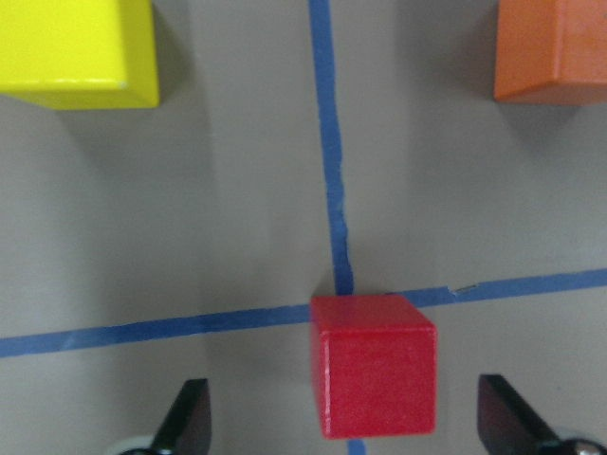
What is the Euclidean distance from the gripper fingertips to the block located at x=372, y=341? 0.027 m
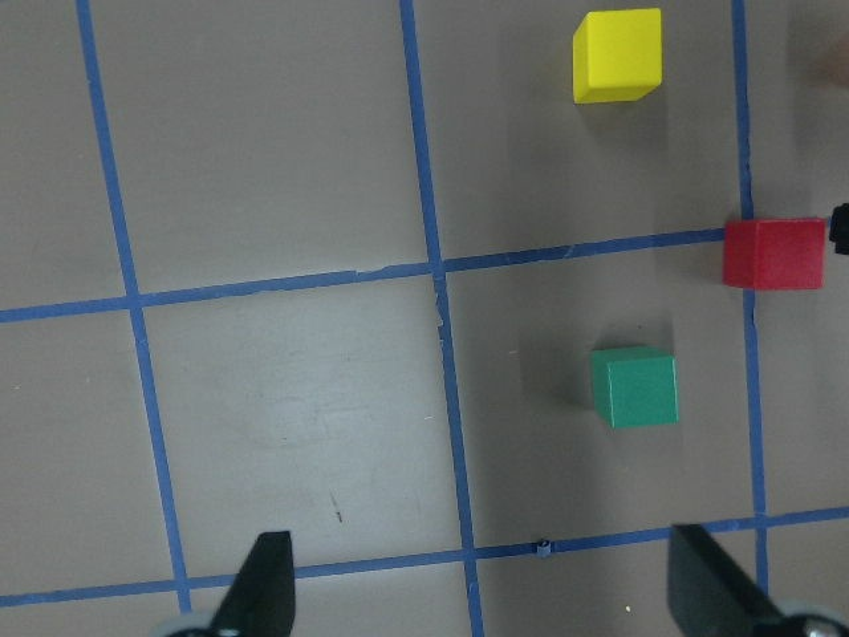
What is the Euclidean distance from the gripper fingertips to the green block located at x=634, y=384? 0.311 m
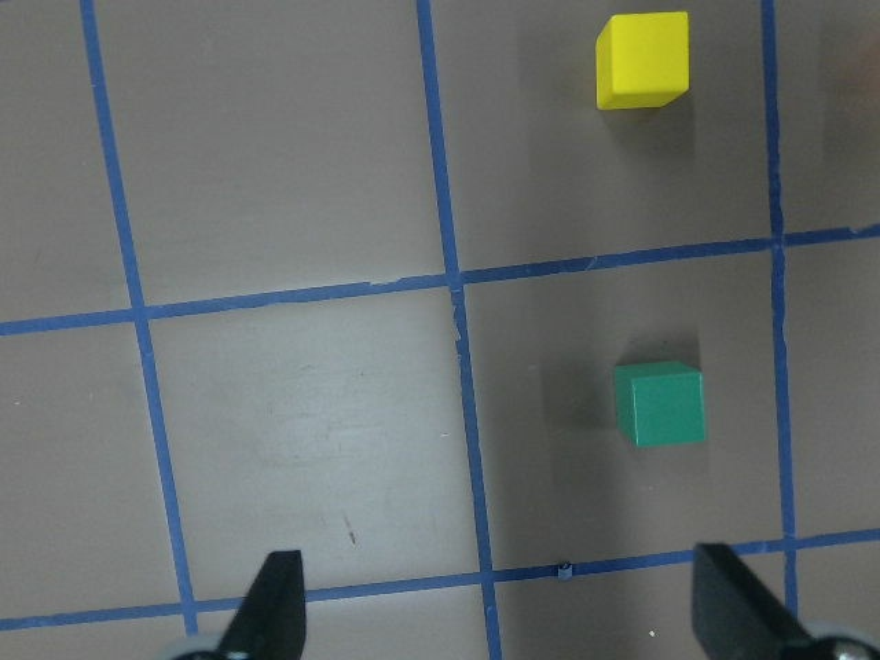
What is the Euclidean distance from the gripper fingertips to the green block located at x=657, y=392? 0.309 m
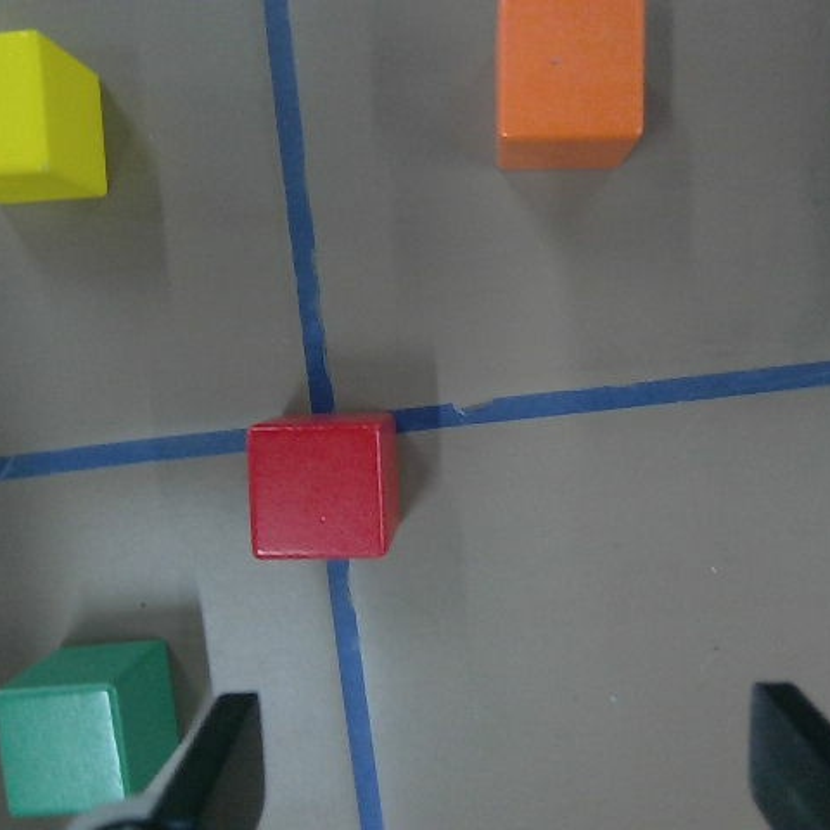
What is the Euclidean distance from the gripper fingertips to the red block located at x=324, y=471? 0.142 m
